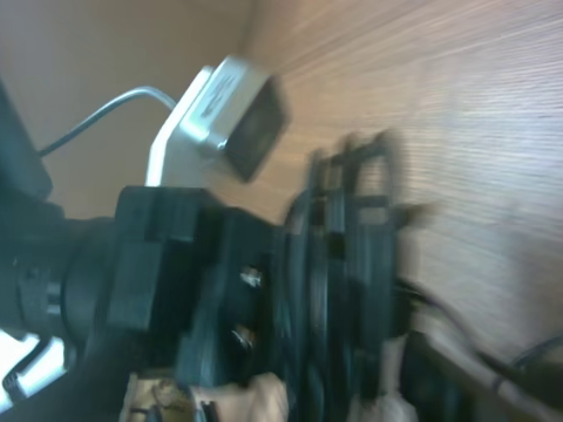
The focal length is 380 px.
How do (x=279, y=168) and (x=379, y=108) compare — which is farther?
(x=279, y=168)

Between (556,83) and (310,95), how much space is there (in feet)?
0.944

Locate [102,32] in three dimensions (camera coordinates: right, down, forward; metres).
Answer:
(-0.342, -0.342, 0.713)

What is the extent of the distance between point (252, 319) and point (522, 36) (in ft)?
0.699

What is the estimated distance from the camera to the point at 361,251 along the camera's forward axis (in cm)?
10.6

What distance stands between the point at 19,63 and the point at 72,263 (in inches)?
28.57

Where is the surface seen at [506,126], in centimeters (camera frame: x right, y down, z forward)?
(12.4, -4.7, 21.1)

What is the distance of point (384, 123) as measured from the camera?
31.0 cm

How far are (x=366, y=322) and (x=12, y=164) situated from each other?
0.141 m

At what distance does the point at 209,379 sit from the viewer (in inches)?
4.77

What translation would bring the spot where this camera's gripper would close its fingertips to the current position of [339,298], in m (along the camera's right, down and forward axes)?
(0.019, -0.011, 0.010)

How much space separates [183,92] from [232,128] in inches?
27.55

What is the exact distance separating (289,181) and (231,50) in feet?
1.581

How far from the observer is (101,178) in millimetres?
760

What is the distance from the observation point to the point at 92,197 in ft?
2.493

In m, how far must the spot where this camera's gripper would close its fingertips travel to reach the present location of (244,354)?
0.036

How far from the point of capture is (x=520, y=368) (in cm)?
17.9

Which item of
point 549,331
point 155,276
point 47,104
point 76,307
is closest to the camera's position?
point 155,276

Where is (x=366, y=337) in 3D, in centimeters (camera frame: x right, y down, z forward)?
(2.3, 3.4, 10.2)

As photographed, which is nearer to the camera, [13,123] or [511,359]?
[13,123]

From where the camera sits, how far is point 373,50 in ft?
1.133

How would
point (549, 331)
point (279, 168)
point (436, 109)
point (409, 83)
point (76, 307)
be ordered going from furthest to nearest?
1. point (279, 168)
2. point (409, 83)
3. point (436, 109)
4. point (549, 331)
5. point (76, 307)

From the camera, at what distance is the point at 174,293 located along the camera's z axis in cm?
12.3

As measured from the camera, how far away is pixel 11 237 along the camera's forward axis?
0.502 ft

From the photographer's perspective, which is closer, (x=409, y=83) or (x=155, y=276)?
(x=155, y=276)

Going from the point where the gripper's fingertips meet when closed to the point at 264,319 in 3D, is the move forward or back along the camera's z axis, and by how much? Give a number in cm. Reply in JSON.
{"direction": "forward", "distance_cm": 3.7}

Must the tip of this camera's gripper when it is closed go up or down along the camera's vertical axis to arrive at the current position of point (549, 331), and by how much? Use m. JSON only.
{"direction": "down", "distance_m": 0.019}
